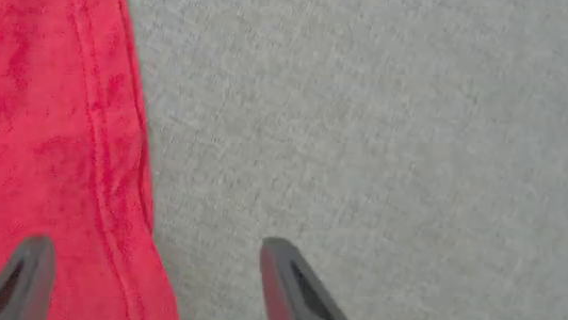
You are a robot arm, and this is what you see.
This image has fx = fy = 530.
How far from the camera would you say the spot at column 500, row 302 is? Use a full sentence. From the lens, the spot at column 500, row 302 is about 23.9 cm away.
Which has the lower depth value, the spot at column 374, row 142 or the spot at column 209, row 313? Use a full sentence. Of the spot at column 374, row 142 and the spot at column 209, row 313, the camera is closer to the spot at column 209, row 313.
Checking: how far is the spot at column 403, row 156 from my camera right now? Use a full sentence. From the viewpoint of this photo, the spot at column 403, row 156 is 23.3 cm away.
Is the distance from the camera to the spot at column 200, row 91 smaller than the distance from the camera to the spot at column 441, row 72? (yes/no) yes
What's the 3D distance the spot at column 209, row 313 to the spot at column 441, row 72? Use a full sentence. A string stretched from the spot at column 209, row 313 to the spot at column 441, row 72 would measure 14.5 cm.
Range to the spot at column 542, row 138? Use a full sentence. Measured from the camera, the spot at column 542, row 138 is 26.4 cm away.
